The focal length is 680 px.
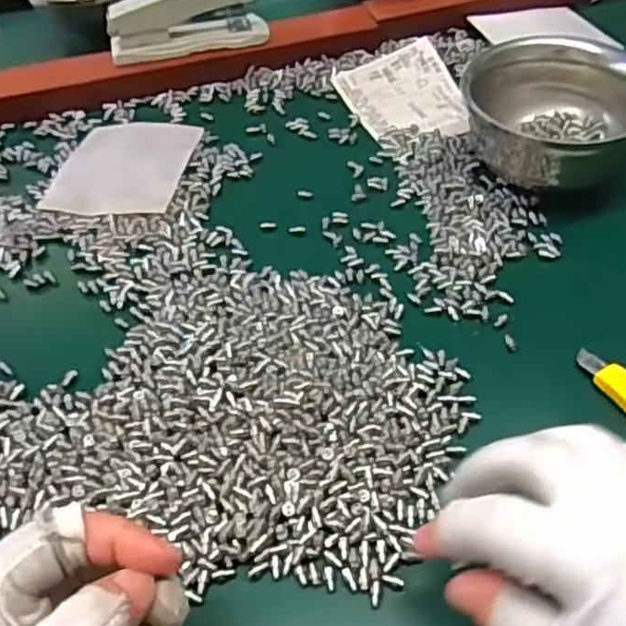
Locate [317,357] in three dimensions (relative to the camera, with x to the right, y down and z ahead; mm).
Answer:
(3, 24, 369)

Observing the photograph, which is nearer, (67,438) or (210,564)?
(210,564)

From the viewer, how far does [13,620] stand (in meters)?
0.222

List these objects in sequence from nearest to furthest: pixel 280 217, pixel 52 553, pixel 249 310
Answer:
pixel 52 553 → pixel 249 310 → pixel 280 217

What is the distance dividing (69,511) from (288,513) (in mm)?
105

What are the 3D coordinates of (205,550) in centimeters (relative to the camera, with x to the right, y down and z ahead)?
(-4.8, 10.6, 30.6)

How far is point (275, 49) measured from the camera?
58.5cm

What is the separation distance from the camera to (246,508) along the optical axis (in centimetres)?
31.6

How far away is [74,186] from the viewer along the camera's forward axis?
502 millimetres

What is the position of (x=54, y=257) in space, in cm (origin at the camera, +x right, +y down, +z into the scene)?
(-16.5, -3.5, 45.5)

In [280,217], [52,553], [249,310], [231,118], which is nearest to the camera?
[52,553]

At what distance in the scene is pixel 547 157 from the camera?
1.391ft

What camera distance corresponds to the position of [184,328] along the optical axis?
0.395 meters

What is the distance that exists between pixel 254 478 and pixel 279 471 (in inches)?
0.48

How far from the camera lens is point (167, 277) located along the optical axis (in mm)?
431

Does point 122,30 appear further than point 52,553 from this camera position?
Yes

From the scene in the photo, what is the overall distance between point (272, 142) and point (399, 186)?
110mm

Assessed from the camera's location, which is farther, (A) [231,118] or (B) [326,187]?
(A) [231,118]

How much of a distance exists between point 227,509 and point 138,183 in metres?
0.268

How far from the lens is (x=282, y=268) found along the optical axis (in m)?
0.429

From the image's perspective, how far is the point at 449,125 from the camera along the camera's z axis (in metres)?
0.519

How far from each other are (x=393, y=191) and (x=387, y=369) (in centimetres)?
15.9

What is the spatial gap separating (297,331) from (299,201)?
0.404 feet
